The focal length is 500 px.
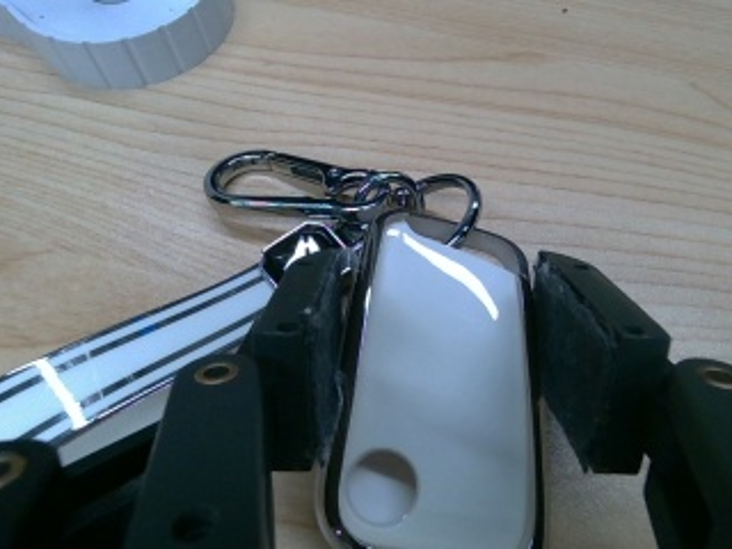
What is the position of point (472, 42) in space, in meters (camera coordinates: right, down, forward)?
(0.033, -0.071, 0.150)

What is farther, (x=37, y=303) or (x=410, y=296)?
(x=37, y=303)

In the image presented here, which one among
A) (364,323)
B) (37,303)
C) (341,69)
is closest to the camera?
(364,323)

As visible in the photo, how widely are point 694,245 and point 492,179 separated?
0.053m

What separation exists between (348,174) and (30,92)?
98 mm

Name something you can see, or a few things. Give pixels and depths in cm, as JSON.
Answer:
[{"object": "chrome snap hook", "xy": [280, 191], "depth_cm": 12.9}]

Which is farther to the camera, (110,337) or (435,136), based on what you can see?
(435,136)

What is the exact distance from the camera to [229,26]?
0.505 ft

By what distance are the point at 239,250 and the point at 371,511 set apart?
0.234 feet

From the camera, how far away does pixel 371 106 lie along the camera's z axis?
0.140m

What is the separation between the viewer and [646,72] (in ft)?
0.471

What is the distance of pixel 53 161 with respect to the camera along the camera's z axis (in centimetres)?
13.5

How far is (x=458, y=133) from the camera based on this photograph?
0.135 m

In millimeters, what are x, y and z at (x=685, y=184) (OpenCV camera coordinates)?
(85, -24, 127)

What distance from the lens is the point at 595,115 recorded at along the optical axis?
137mm

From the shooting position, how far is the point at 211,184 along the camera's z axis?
0.419 feet

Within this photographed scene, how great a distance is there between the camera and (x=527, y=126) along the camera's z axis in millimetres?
136

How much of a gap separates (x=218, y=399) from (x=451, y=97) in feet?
0.366
